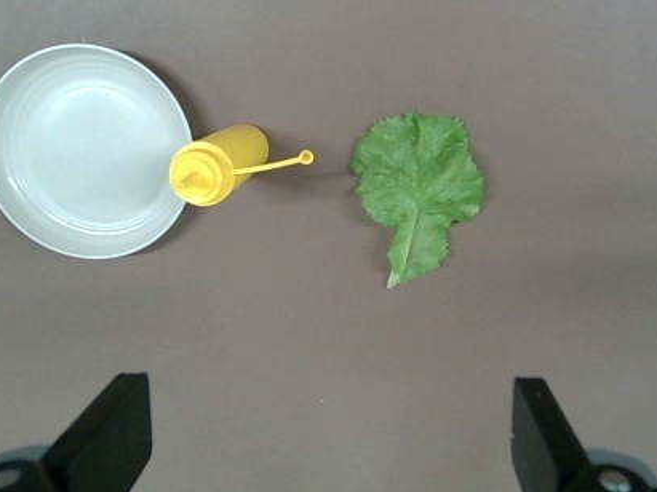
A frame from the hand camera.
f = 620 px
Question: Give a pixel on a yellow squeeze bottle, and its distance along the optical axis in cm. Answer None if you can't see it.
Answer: [216, 168], 43.0 cm

